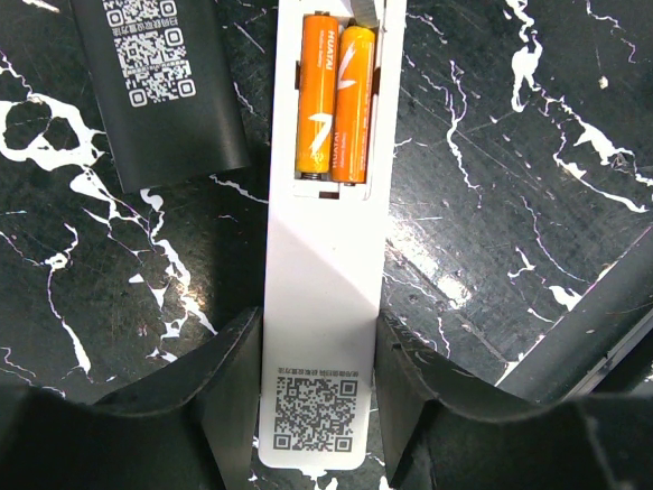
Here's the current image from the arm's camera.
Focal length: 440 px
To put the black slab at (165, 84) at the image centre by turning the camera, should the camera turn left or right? left
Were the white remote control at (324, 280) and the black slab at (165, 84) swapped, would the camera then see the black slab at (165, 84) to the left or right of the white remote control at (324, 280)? right
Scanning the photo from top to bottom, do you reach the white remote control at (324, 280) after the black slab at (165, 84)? yes
